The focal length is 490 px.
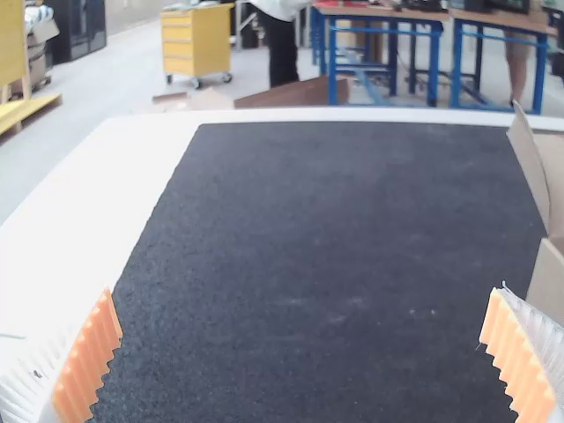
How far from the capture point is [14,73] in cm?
396.2

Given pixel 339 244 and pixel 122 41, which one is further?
pixel 122 41

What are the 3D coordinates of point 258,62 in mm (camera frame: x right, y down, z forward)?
(-557, -1944, 5696)

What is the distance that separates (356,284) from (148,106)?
378.5 centimetres

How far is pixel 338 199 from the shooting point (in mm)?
635

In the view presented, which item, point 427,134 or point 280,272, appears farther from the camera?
point 427,134

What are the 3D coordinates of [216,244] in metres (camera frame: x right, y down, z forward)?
(-0.097, 0.027, 0.533)

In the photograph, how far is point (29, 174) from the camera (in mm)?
2643

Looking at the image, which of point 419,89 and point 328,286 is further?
point 419,89

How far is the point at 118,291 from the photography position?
45.0 centimetres

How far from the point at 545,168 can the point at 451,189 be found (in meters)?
0.264

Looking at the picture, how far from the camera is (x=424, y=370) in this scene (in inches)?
14.14

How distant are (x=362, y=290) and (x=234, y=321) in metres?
0.126

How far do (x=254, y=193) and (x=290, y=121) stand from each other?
1.158 ft

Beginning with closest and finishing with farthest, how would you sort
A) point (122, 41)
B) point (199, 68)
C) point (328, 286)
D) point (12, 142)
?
point (328, 286) → point (12, 142) → point (199, 68) → point (122, 41)

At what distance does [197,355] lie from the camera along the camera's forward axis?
37.6 centimetres

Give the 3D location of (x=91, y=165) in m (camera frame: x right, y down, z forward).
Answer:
(-0.380, -0.098, 0.789)

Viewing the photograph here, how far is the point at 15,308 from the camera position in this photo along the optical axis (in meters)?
0.427

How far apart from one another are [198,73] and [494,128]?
3832 millimetres

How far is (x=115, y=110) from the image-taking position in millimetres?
3838

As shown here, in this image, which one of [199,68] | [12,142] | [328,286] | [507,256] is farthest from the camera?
[199,68]

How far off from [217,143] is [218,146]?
0.015m

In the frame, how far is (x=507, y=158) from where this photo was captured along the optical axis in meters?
0.789
